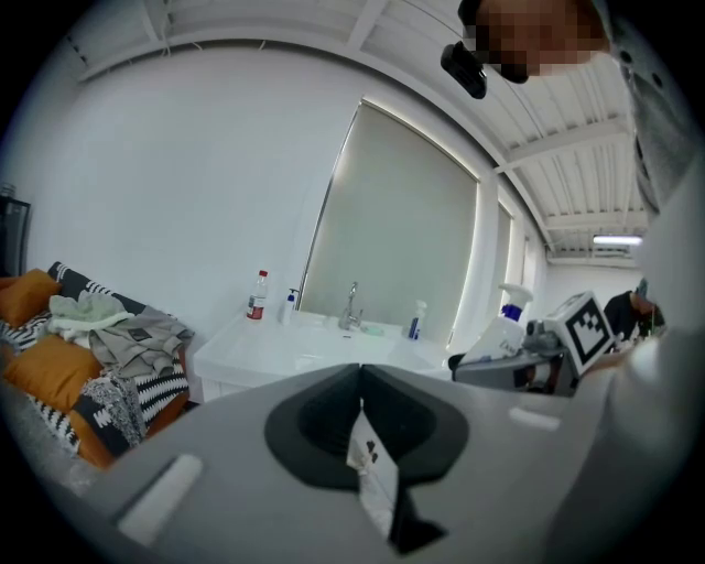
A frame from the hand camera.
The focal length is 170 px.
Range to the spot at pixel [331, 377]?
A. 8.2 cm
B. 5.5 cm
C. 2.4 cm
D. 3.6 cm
A.
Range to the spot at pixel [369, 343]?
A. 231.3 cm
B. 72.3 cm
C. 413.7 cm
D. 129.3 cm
B.
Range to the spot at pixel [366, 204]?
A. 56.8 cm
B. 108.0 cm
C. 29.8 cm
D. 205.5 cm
B.
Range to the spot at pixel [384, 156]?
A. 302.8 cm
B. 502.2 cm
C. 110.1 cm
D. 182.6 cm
C.
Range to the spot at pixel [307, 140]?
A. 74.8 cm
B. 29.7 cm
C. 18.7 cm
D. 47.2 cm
A.
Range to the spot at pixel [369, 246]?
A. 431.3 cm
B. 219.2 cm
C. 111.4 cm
C.
